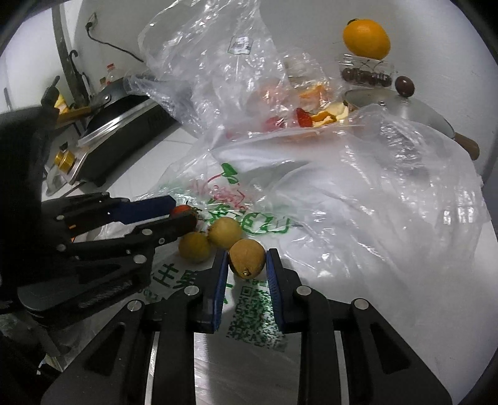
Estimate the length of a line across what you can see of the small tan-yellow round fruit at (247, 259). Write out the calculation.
Actual size: about 2.6 cm
Edge pixels: (247, 238), (247, 279)
Apparent size = 279 - 238 = 41 px
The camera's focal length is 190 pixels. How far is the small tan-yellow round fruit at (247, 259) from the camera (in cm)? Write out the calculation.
Distance = focal length * actual size / apparent size = 190 * 2.6 / 41 = 12.0 cm
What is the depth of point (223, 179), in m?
0.176
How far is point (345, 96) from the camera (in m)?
0.203
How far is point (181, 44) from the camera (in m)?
0.184
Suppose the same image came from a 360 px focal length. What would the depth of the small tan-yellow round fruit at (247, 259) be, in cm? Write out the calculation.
Distance = focal length * actual size / apparent size = 360 * 2.6 / 41 = 22.8 cm
